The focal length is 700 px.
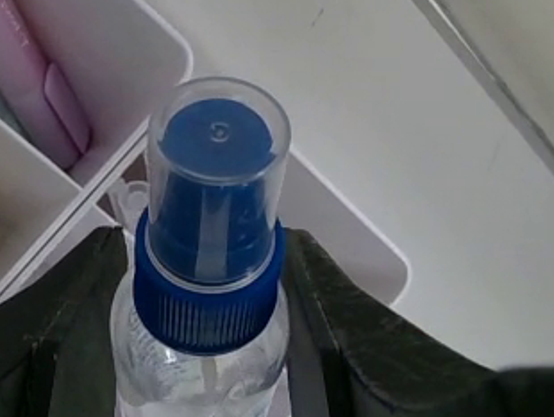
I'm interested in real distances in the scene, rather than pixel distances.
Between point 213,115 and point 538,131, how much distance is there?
422 mm

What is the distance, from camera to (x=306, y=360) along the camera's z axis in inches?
3.93

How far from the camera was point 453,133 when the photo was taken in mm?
436

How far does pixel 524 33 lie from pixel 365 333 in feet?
1.32

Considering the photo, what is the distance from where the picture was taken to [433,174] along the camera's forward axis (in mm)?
422

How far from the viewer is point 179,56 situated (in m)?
0.20

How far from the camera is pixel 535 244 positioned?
1.499 ft

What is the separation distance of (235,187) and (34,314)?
0.03 m

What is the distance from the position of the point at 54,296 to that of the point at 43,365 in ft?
0.07

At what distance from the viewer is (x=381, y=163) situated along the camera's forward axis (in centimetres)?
40.4

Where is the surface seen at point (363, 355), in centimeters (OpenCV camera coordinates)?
(1.0, 1.7, 8.2)

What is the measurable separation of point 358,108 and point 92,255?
11.68 inches

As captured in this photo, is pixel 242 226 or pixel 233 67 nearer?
pixel 242 226

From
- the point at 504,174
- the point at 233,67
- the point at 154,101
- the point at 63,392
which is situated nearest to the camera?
the point at 63,392

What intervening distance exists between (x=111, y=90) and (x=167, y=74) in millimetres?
36

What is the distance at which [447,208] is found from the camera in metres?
0.42

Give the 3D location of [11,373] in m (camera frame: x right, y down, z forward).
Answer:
(-0.028, 0.017, 0.073)

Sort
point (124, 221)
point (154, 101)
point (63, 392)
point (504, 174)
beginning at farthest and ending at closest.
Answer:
point (504, 174), point (154, 101), point (124, 221), point (63, 392)

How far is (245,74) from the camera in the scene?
0.37 meters

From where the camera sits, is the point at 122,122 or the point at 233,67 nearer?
the point at 122,122

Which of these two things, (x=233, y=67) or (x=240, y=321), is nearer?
(x=240, y=321)

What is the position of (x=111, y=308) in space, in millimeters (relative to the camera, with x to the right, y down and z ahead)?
(-29, 17, 122)

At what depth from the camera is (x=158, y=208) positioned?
0.11 meters
